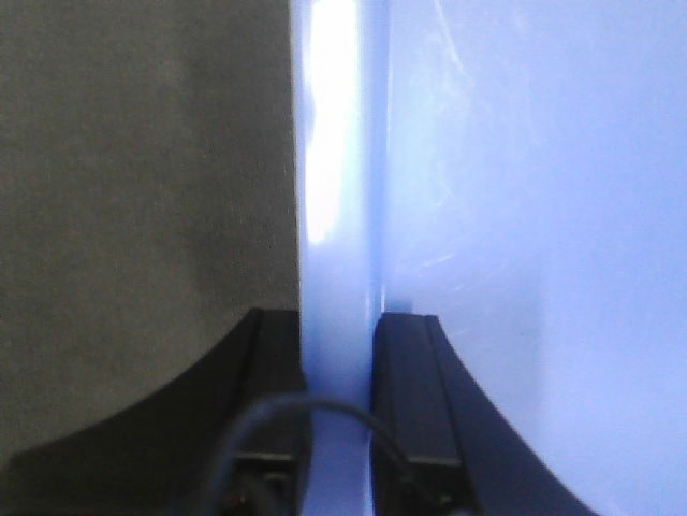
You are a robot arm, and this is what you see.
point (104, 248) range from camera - 32 cm
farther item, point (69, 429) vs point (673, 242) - Point (69, 429)
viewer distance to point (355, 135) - 11 cm
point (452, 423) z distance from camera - 8 cm
